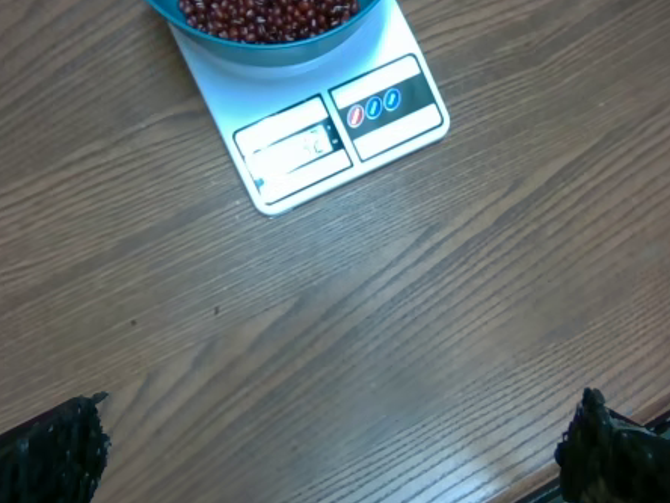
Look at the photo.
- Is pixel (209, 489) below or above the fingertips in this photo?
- In the photo, pixel (209, 489) is below the fingertips.
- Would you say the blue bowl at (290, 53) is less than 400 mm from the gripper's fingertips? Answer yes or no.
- Yes.
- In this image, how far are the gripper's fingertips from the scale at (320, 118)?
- The distance separating the scale at (320, 118) from the fingertips is 277 mm.
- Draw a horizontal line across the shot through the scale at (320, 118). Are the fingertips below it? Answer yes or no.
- Yes.
